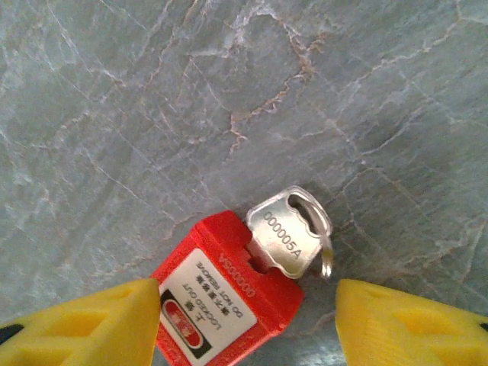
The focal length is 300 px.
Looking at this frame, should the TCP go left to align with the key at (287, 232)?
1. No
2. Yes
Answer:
1
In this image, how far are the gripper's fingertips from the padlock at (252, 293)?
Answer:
12 millimetres.
